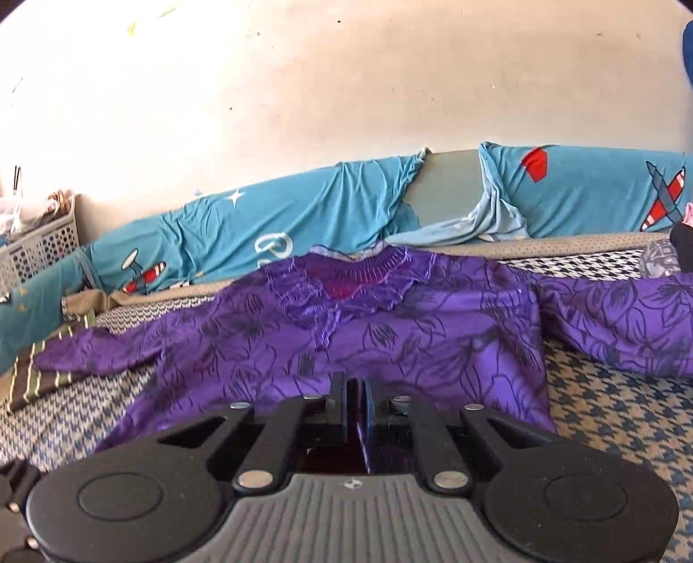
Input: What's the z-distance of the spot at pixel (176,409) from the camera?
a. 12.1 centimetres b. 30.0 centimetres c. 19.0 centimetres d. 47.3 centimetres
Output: b
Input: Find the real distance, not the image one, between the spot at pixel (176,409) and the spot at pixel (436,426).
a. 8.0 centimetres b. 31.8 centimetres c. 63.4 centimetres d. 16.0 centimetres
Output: b
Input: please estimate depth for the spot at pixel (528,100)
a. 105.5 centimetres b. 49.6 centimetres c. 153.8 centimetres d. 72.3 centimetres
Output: b
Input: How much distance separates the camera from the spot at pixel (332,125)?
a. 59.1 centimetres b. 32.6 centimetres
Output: a
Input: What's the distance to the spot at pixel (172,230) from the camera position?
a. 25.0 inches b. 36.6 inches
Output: a
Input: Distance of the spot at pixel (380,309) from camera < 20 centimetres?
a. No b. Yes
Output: a
